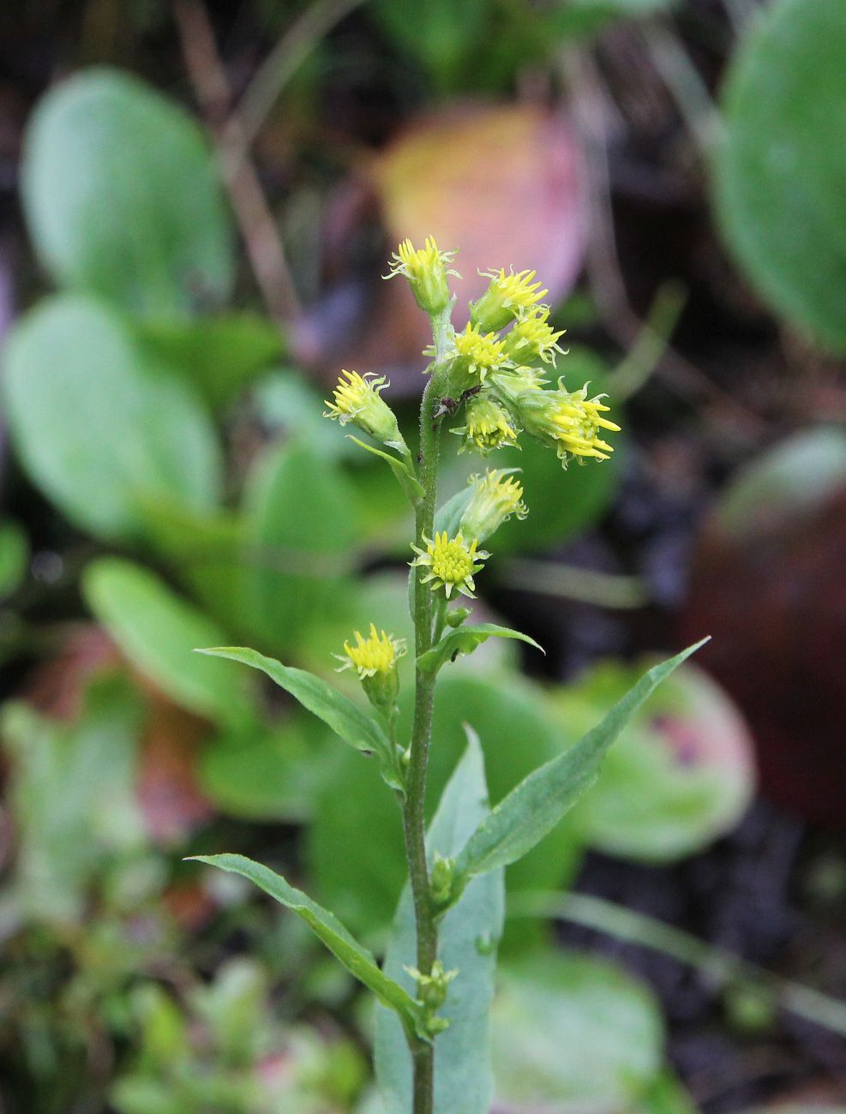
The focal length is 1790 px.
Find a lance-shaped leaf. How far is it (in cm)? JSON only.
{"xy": [552, 787], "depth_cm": 20.5}
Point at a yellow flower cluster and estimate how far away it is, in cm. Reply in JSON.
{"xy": [371, 653], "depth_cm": 20.6}
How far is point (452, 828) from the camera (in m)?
0.23
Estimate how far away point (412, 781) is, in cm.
20.3
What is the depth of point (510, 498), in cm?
20.4
